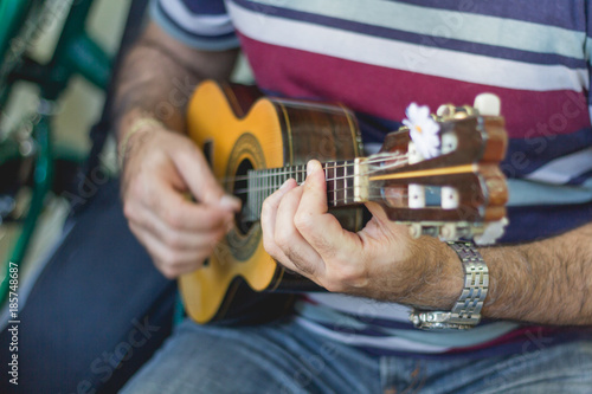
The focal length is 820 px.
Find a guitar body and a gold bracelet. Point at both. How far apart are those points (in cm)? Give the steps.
Guitar body: at (239, 153), depth ≈ 74.0 cm
Gold bracelet: at (135, 129), depth ≈ 84.9 cm
Gap across the image ≈ 11.9 cm
Depth gap = 84.9 - 74.0 = 10.9 cm
Straight-line distance = sqrt(gap across the image^2 + depth gap^2) = sqrt(11.9^2 + 10.9^2) = 16.1 cm
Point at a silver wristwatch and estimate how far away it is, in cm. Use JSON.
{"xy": [467, 298], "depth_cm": 58.4}
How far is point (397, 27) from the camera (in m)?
0.68
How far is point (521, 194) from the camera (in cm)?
68.6
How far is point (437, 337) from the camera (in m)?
0.69
